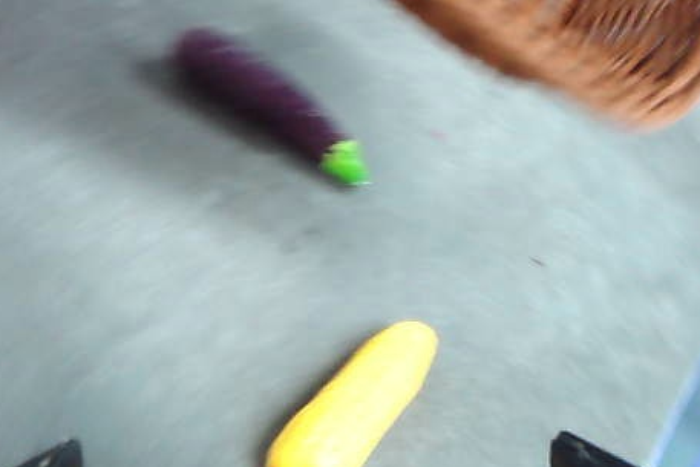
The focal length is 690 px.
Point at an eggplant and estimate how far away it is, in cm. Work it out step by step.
Location: (213, 63)
Endpoints: (179, 40), (363, 162)
Span in pixels = sqrt((363 - 179)^2 + (162 - 40)^2) = 221 px
Real span: about 16.0 cm
Depth = focal length * real span / span in pixels = 690 * 16.0 / 221 = 50.0 cm
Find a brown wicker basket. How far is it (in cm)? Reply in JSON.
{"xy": [622, 29], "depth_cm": 32.1}
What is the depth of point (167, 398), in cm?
37.0
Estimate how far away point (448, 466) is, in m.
0.39
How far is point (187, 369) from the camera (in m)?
0.38
